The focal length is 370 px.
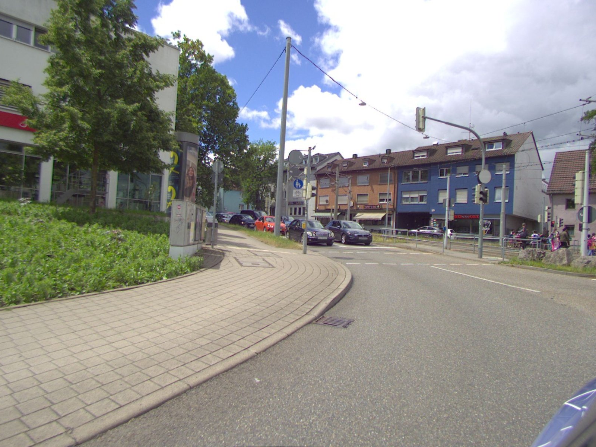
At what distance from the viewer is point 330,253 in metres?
15.9

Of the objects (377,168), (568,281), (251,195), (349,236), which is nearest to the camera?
(568,281)

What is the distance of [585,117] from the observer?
33.6 m

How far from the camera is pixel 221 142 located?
36599mm

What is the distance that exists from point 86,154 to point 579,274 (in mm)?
19058

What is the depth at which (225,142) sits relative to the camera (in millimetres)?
37321

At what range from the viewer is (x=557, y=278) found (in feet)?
35.1

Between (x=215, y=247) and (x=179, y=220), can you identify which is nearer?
(x=179, y=220)

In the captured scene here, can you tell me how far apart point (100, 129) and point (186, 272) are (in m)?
9.00

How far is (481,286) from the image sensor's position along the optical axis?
9.01 meters

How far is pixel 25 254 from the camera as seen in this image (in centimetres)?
628

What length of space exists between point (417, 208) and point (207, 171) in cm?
2897

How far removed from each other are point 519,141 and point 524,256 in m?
36.2

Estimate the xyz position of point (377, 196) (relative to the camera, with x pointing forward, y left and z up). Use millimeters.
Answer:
(54840, -11620, 3764)

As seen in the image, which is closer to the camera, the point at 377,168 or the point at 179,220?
the point at 179,220

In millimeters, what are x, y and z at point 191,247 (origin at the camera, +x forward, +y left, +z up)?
(9849, 2871, -625)

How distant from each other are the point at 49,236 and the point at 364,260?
986 centimetres

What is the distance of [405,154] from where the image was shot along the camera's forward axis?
54952 millimetres

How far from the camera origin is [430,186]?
49367mm

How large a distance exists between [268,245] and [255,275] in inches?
312

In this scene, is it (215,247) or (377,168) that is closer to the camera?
(215,247)

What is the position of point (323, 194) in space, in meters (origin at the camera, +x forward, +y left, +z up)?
(62.31, -4.26, 4.67)

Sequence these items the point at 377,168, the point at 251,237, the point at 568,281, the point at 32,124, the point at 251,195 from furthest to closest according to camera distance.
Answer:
1. the point at 251,195
2. the point at 377,168
3. the point at 251,237
4. the point at 32,124
5. the point at 568,281
